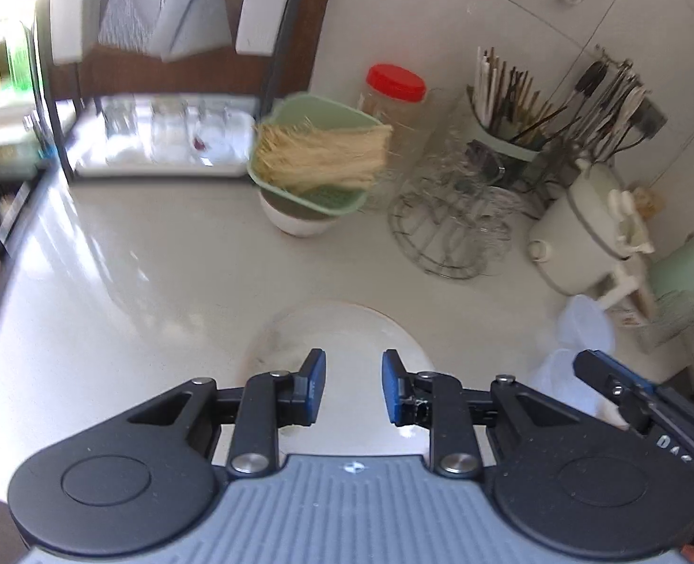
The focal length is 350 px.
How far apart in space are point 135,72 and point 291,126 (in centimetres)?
22.5

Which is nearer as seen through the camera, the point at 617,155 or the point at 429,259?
the point at 429,259

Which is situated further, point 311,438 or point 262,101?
point 262,101

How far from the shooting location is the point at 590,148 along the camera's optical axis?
52.5 centimetres

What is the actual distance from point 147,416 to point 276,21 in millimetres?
362

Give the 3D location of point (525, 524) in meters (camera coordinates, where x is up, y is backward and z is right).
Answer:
(-0.039, -0.041, 0.028)

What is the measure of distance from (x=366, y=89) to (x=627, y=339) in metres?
0.688

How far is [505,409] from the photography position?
0.265 ft

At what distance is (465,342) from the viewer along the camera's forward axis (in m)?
0.430

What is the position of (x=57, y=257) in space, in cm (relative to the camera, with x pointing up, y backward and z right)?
(2.7, -31.5, -34.4)

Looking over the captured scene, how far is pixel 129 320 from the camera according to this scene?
314 mm

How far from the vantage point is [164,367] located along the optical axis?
0.304m

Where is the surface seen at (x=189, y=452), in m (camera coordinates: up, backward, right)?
(-0.034, -0.061, -0.032)

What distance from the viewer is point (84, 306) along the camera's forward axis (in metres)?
0.302

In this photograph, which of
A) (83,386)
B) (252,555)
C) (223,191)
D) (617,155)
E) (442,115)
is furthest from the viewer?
(617,155)

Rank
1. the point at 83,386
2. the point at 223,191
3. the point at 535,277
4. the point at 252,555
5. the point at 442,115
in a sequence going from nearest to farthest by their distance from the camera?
1. the point at 252,555
2. the point at 83,386
3. the point at 223,191
4. the point at 442,115
5. the point at 535,277

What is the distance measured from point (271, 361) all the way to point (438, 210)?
0.366 m

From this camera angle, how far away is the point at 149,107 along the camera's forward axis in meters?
0.384

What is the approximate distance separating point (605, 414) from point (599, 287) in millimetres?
266

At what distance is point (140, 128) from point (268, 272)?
0.950 feet

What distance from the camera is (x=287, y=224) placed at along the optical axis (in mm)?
389

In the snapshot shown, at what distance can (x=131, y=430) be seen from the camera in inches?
2.51
